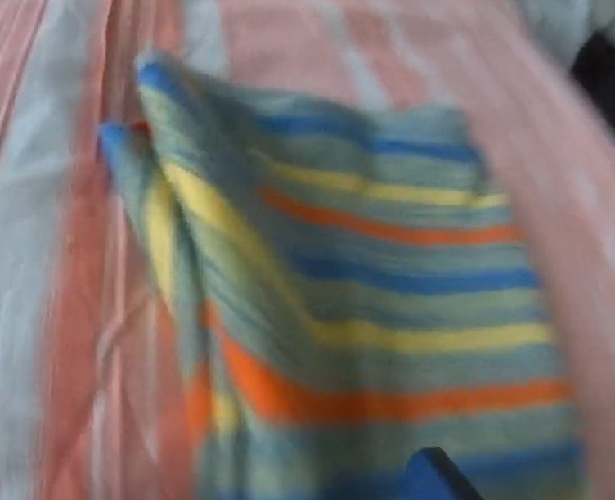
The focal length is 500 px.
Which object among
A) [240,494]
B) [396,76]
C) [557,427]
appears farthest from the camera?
[396,76]

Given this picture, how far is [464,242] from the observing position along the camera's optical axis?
23.2cm

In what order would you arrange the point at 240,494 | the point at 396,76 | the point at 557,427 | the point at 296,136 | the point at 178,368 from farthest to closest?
the point at 396,76 > the point at 296,136 > the point at 557,427 > the point at 178,368 > the point at 240,494

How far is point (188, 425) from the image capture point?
0.440 ft

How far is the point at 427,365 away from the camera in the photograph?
17.9cm

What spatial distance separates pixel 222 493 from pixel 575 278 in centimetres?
29.7

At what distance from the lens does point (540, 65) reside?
2.063 ft

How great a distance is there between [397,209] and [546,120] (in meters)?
0.367

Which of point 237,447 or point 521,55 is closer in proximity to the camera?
point 237,447

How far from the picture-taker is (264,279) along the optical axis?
0.460 feet

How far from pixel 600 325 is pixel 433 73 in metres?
0.231

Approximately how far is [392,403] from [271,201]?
0.268ft

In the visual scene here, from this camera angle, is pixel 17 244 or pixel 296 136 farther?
pixel 296 136

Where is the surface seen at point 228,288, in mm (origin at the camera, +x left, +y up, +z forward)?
(21, -10, 133)

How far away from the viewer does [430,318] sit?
195mm

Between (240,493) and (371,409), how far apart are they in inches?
2.13

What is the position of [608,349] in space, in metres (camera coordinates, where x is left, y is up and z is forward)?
(-0.211, -0.059, 0.299)

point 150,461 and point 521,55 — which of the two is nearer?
point 150,461

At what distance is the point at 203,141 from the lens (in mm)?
158

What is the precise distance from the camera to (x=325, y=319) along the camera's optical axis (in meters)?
0.164

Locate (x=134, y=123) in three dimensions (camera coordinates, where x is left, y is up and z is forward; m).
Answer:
(0.066, 0.052, 0.188)

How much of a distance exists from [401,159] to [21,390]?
0.197 meters

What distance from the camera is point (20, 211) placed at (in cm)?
14.4
